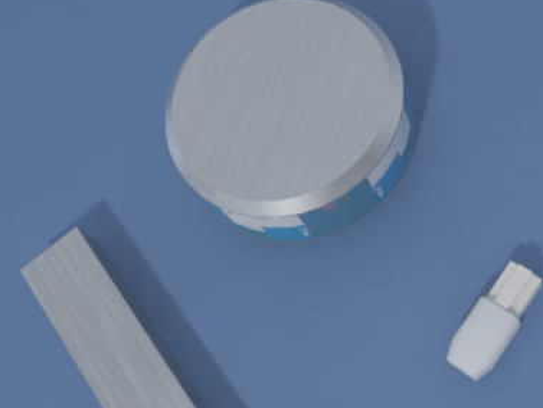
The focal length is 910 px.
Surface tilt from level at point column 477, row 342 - 0 degrees
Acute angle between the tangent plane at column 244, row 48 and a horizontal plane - 0 degrees
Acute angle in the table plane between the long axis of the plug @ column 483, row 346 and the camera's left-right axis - 52 degrees
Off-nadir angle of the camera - 27 degrees
